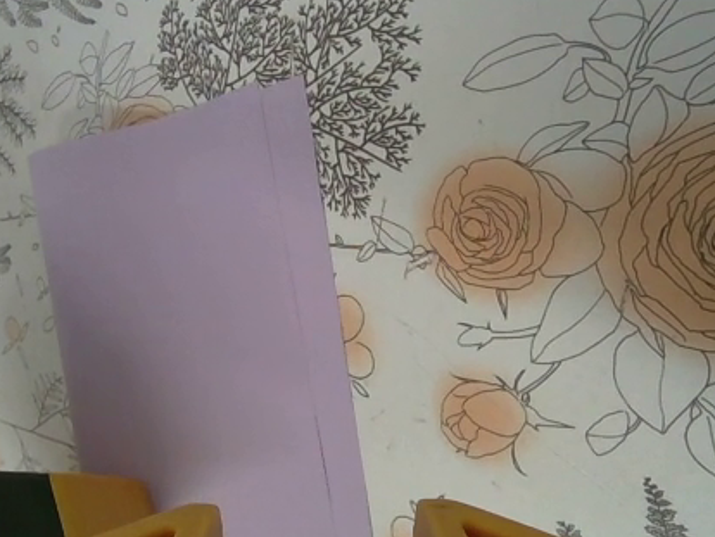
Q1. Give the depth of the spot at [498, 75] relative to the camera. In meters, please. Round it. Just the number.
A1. 0.13

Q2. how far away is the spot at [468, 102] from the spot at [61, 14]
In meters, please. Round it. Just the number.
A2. 0.14

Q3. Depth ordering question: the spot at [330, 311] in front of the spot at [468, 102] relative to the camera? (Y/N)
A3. N

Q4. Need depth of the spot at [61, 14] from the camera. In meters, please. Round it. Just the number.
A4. 0.21

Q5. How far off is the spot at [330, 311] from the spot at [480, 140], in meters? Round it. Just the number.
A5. 0.05

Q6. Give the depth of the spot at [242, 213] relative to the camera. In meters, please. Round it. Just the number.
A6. 0.17

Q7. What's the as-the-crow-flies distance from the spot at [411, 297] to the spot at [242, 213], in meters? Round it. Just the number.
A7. 0.05

